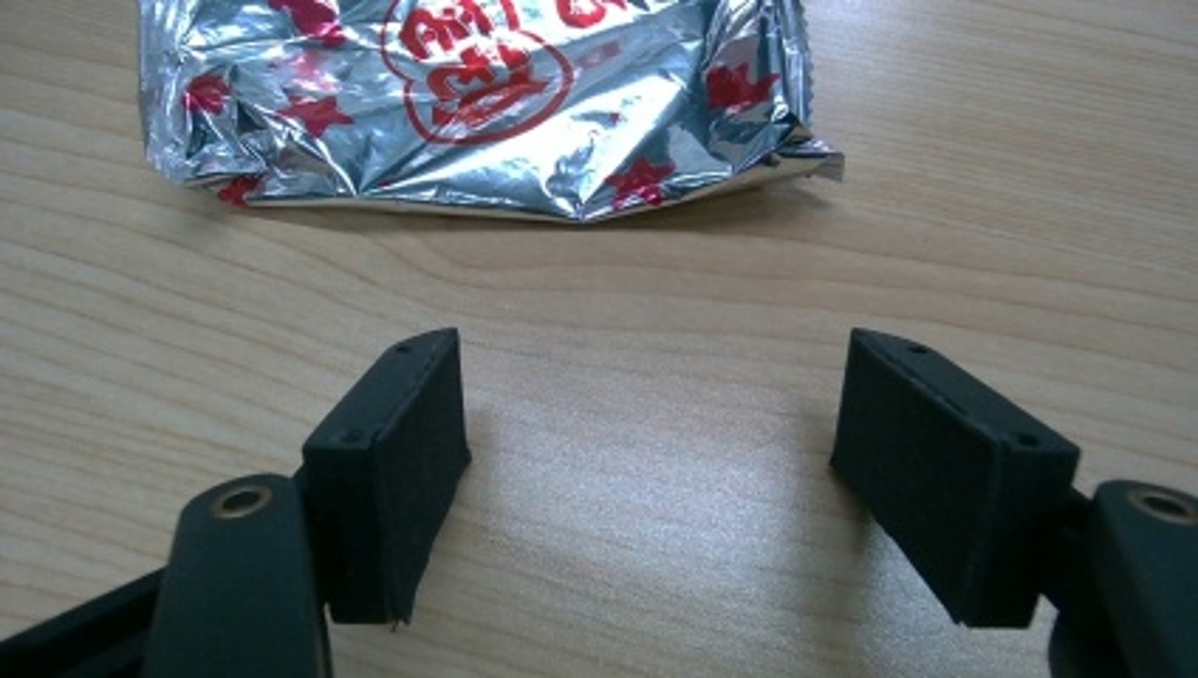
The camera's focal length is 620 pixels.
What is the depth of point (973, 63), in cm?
15.7
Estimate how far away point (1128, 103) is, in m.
0.149
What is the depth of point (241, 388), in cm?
11.2
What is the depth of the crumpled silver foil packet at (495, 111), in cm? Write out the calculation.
Physical size ≈ 14.5 cm
Edges: (142, 111), (812, 111)
Apparent size = 812 − 142 = 670 px
Depth = focal length × physical size / apparent size = 620 × 14.5 / 670 = 13.4 cm
